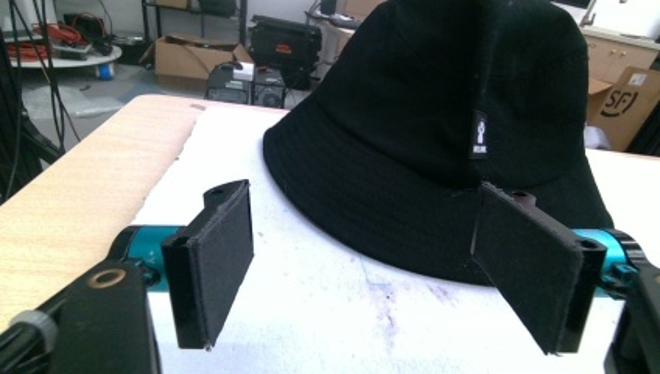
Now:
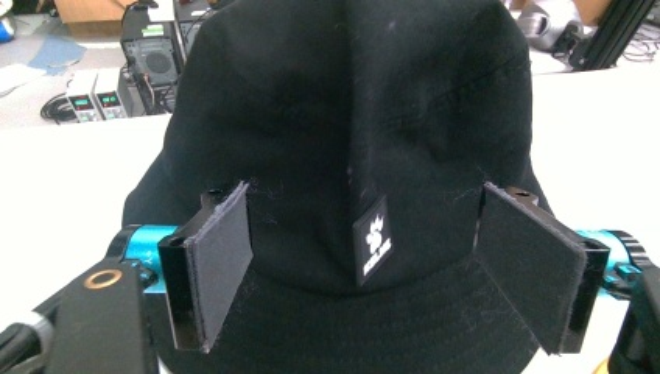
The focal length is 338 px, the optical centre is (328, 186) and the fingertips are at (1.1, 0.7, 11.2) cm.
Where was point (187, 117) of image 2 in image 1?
[352, 60]
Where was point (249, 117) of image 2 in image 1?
[394, 64]
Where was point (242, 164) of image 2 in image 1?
[378, 97]
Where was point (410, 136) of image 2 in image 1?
[501, 94]
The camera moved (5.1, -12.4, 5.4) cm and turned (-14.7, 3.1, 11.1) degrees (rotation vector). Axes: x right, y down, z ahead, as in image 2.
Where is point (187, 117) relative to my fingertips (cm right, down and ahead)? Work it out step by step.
In image 1: (352, 60)
Lens distortion: small
With the camera's turn undone = (352, 60) rotated by (14.7, -3.1, -11.1) degrees = (298, -52)
Parallax in y = -52 − 117 = -169 px
Pixels from centre = -52 − 186 = -238 px
Depth = (focal length × move down − pixels from centre × move ahead) ÷ parallax = (338 × (-12.4) − (-238) × 5.4) ÷ (-169) = (-4191.2 − (-1285.2)) ÷ (-169) = -2906 ÷ (-169) = 17.2 cm
Right of the camera = (x − centre x) × depth ÷ focal length = (187 − 328) × 17.2 ÷ 338 = -7.2 cm
Down from the camera = (y − centre y) × depth ÷ focal length = (117 − 186) × 17.2 ÷ 338 = -3.5 cm
Offset = (right, down, depth) − fingertips = (-7.2, -3.5, 17.2) − (1.1, 0.7, 11.2) = (-8.3, -4.2, 6.0) cm
Between the fingers? no
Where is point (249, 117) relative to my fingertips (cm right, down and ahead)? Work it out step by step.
In image 1: (394, 64)
Lens distortion: small
With the camera's turn undone = (394, 64) rotated by (14.7, -3.1, -11.1) degrees = (346, -56)
Parallax in y = -56 − 117 = -173 px
Pixels from centre = -56 − 186 = -242 px
Depth = (focal length × move down − pixels from centre × move ahead) ÷ parallax = (338 × (-12.4) − (-242) × 5.4) ÷ (-173) = (-4191.2 − (-1306.8)) ÷ (-173) = -2884.4 ÷ (-173) = 16.7 cm
Right of the camera = (x − centre x) × depth ÷ focal length = (249 − 328) × 16.7 ÷ 338 = -3.9 cm
Down from the camera = (y − centre y) × depth ÷ focal length = (117 − 186) × 16.7 ÷ 338 = -3.4 cm
Offset = (right, down, depth) − fingertips = (-3.9, -3.4, 16.7) − (1.1, 0.7, 11.2) = (-5.0, -4.1, 5.5) cm
Between the fingers? no
